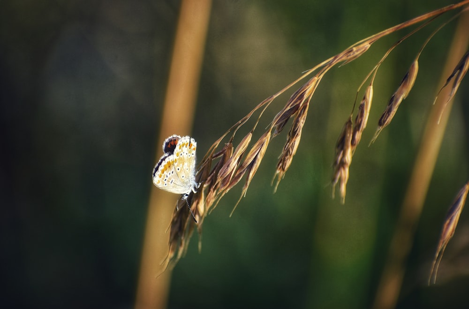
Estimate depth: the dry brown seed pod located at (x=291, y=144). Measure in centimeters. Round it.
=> 11cm
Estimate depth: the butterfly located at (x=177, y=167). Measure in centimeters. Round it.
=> 13cm
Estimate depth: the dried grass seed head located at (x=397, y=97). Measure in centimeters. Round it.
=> 11cm
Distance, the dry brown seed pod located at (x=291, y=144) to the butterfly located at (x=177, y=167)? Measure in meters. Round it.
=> 0.03m
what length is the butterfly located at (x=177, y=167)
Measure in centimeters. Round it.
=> 2cm
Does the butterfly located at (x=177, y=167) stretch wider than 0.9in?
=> no
